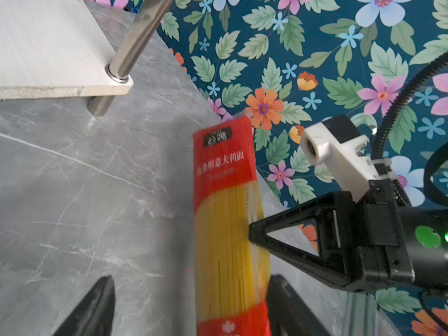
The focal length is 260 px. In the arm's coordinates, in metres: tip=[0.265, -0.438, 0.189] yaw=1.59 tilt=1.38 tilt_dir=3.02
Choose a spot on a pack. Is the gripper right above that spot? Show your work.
Pack: at (227, 228)
Where the gripper would land: below the image
Error right in the image ≈ 0.094 m
Error up in the image ≈ 0.097 m
Image right, in the arm's axes = (cos(yaw), sin(yaw)) = (cos(1.59), sin(1.59)) = (-0.019, 1.000)
Image up, in the arm's axes = (-sin(yaw), cos(yaw)) = (-1.000, -0.019)
Move = error right * image right + error up * image up = 0.094 * (-0.019, 1.000) + 0.097 * (-1.000, -0.019) = (-0.099, 0.092) m
Target = tip + move = (0.265, -0.438) + (-0.099, 0.092) = (0.166, -0.346) m
Distance to move = sqrt((-0.099)^2 + 0.092^2) = 0.135 m
Lined up (within 0.02 m)? 0.135 >= 0.02, so no
